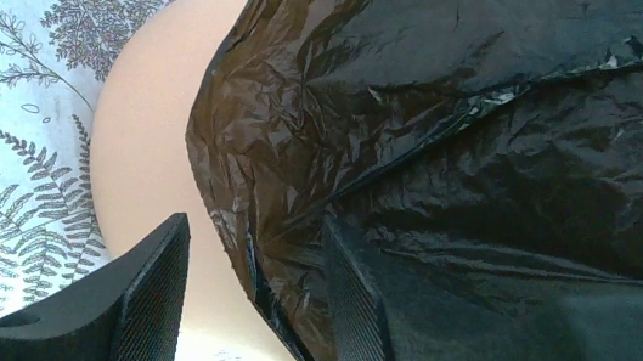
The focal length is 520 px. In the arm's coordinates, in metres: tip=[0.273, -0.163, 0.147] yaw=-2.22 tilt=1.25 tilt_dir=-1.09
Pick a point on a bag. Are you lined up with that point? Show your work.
Bag: pixel (486, 80)
Going straight down, the gripper lands at: (257, 218)
Gap right in the picture ≈ 0.001 m
Gap up in the picture ≈ 0.030 m
Picture right, in the arm's axes = (cos(yaw), sin(yaw)) = (cos(-2.22), sin(-2.22)) = (-0.605, -0.797)
Picture up, in the arm's axes = (-sin(yaw), cos(yaw)) = (0.797, -0.605)
Move = gap right * picture right + gap up * picture up = 0.001 * (-0.605, -0.797) + 0.030 * (0.797, -0.605) = (0.023, -0.019) m
New position = tip + move = (0.273, -0.163) + (0.023, -0.019) = (0.296, -0.182) m
Length of the move = sqrt(0.023^2 + (-0.019)^2) = 0.030 m
Lined up (within 0.02 m)? 0.030 >= 0.02, so no
